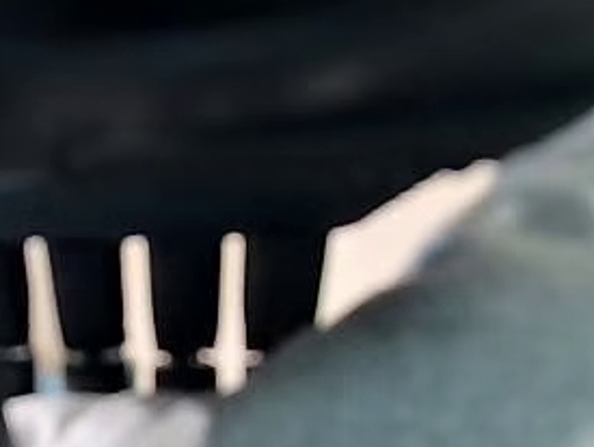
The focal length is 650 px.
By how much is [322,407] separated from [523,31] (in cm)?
5.3

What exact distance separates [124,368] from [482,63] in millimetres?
101

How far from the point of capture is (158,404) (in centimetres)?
10.5

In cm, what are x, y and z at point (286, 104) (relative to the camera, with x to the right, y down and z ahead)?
(-0.1, -0.9, 5.7)

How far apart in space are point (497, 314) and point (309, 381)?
0.027m

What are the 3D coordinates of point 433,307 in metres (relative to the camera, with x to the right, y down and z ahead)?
(0.019, 0.012, 0.097)

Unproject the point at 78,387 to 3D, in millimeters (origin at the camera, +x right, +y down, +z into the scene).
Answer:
(-47, 35, 134)

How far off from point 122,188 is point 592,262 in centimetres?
7.0

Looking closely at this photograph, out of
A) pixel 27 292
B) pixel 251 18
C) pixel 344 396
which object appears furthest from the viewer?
pixel 27 292

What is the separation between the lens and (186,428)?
3.74 inches

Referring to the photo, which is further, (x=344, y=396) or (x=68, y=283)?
(x=68, y=283)

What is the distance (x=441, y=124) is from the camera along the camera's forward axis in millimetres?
64

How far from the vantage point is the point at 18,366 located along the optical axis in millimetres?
125

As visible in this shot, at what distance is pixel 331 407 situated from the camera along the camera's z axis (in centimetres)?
9.2

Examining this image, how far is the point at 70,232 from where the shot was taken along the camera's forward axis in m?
0.066

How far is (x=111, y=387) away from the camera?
0.444 ft

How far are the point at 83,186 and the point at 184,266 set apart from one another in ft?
0.211

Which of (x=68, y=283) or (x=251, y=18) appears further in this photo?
(x=68, y=283)

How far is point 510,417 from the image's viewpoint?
0.303ft

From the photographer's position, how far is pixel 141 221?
0.066m

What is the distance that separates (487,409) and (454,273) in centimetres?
2.0

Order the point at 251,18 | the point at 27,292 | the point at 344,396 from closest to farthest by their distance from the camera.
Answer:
the point at 251,18 → the point at 344,396 → the point at 27,292

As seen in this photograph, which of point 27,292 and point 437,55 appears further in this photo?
point 27,292
